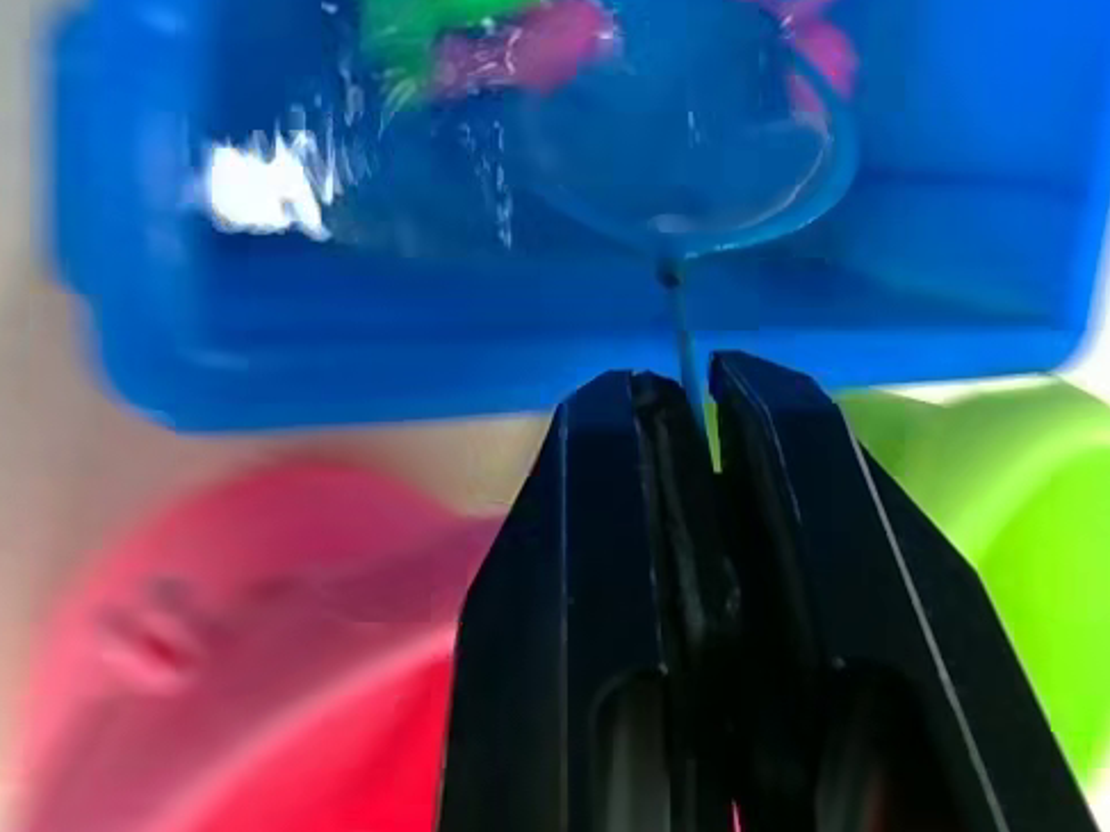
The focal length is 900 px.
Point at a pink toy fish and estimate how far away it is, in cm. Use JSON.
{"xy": [534, 53], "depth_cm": 17.0}
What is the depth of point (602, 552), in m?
0.061
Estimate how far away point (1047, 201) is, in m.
0.197
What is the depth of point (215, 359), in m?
0.114
